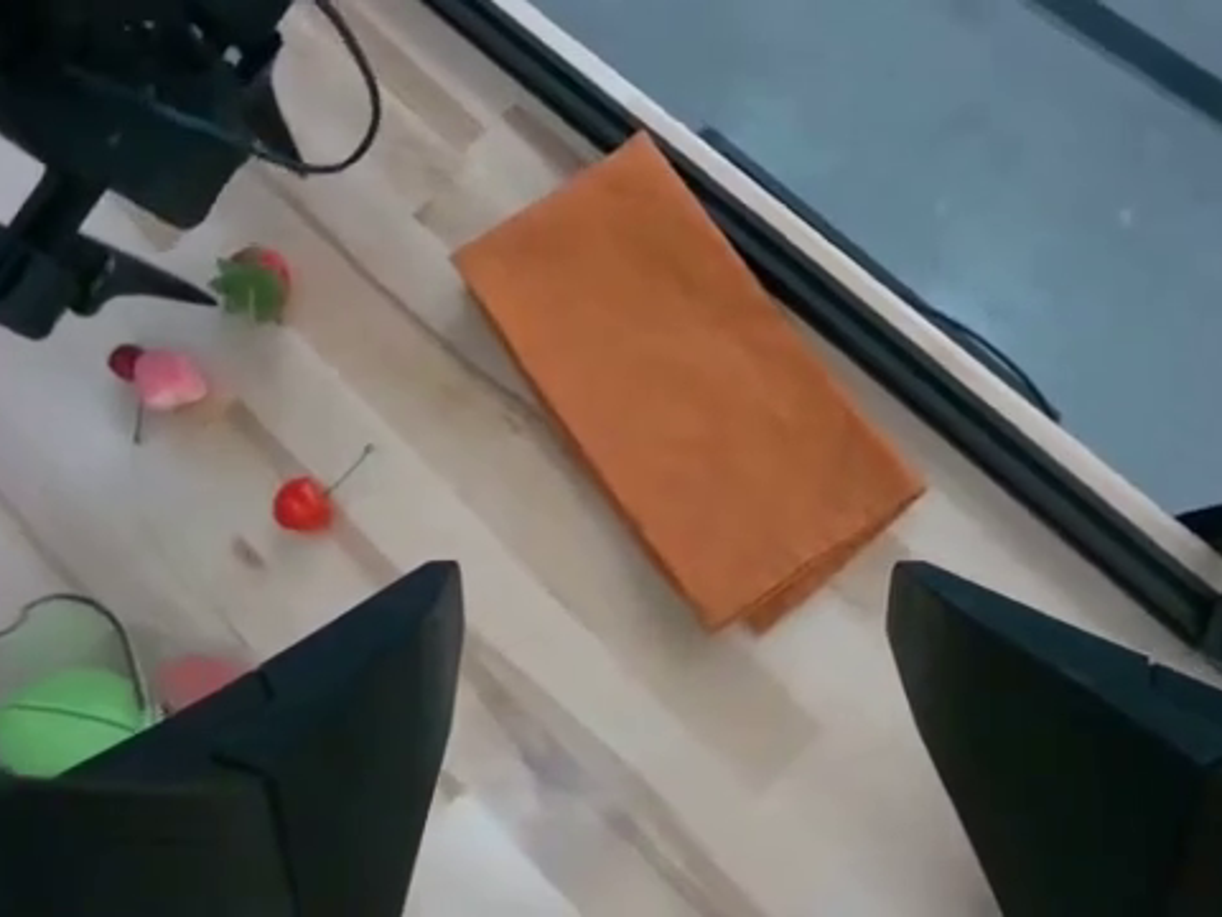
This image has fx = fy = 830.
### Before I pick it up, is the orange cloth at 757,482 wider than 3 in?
yes

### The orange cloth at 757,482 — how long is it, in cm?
23.0 cm

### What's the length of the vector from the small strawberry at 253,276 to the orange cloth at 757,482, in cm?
26.9 cm

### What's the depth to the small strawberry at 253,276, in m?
0.414 m

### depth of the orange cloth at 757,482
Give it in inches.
15.3 in

